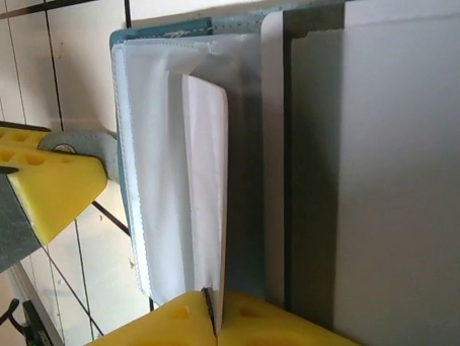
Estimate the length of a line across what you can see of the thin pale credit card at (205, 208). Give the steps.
Actual size ≈ 4.3 cm
Endpoints: (205, 80), (205, 286)
Apparent size = 286 − 80 = 206 px
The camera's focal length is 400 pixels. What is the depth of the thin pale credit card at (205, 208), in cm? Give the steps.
Depth = focal length × actual size ÷ apparent size = 400 × 4.3 ÷ 206 = 8.3 cm
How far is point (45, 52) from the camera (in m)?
0.23
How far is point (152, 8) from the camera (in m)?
0.12
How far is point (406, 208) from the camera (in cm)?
6.7
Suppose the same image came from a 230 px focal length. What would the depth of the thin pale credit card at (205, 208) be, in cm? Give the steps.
Depth = focal length × actual size ÷ apparent size = 230 × 4.3 ÷ 206 = 4.8 cm
